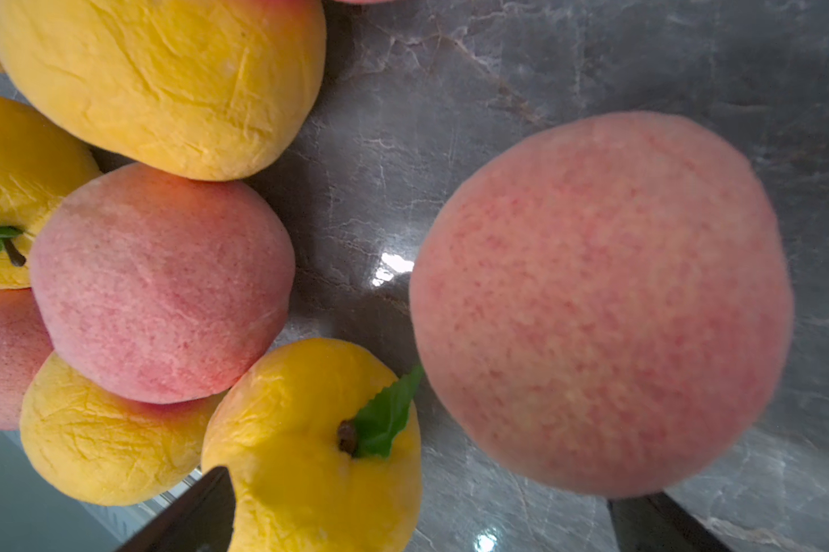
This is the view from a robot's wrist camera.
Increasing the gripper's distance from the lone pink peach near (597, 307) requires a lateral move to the left.
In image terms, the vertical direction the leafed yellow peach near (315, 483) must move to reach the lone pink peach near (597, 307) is up.
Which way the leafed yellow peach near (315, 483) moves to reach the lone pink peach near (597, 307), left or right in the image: right.
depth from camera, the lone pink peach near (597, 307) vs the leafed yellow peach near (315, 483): closer
